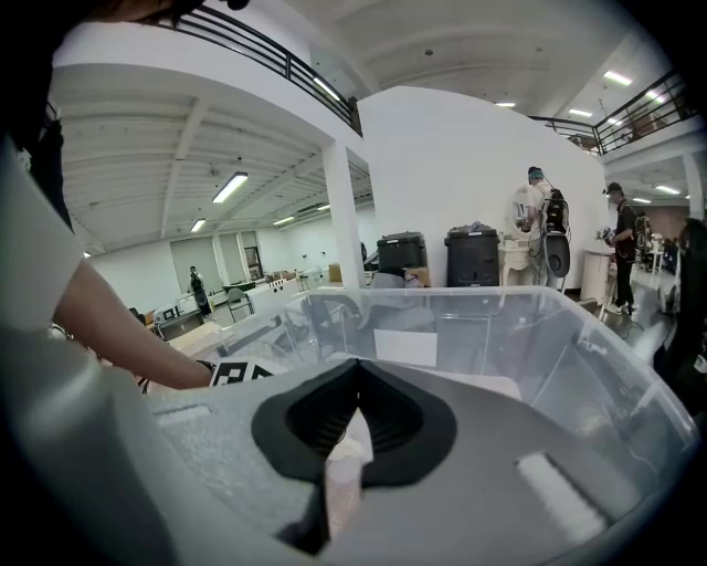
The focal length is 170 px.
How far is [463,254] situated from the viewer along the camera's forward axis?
1593 mm

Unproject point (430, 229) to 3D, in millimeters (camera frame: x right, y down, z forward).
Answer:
(1069, -723, 2307)

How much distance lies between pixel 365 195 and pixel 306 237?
7.587 feet

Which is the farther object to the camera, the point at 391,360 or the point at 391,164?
the point at 391,164

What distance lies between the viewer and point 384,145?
2.239 m

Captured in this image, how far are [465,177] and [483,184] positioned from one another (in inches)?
10.46

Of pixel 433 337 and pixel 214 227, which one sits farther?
pixel 214 227

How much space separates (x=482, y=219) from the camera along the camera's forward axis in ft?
6.388

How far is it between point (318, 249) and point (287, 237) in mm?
1156

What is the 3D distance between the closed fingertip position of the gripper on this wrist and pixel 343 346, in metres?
0.392

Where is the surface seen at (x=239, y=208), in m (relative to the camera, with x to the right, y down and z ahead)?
(-3.002, -1.765, 3.517)

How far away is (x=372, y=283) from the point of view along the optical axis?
141.6cm

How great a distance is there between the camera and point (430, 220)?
227.5 centimetres

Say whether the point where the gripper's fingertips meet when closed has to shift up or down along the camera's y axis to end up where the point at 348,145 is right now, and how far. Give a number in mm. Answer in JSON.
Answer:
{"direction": "up", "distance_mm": 1864}

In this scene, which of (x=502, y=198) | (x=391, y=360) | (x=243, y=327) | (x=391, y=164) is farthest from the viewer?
(x=391, y=164)

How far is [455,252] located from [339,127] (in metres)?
2.119

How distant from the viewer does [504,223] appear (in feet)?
5.978

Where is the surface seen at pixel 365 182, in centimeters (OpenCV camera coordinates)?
(17.9, -241.7, 389.5)

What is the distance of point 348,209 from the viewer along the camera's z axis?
194.7 centimetres

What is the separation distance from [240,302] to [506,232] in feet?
17.672

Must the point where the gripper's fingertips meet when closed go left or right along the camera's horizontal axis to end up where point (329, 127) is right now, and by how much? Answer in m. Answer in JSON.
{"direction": "left", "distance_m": 0.325}

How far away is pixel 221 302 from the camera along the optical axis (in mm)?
4435

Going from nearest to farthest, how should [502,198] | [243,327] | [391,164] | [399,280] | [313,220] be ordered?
[243,327] < [399,280] < [502,198] < [391,164] < [313,220]

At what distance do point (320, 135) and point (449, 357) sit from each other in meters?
2.258

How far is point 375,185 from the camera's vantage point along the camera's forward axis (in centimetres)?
250.4

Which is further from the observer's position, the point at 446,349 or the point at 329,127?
the point at 329,127

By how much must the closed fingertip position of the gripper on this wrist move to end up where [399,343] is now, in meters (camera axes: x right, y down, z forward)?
(0.106, 0.103, 0.273)
